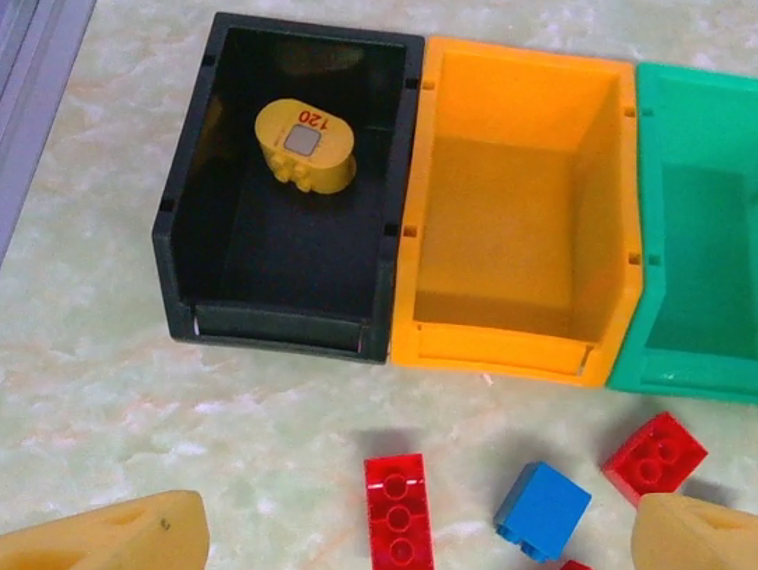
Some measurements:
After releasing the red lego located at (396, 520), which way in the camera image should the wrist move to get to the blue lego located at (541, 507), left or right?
Right.
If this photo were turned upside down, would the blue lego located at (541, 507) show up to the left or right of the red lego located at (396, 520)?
Left.
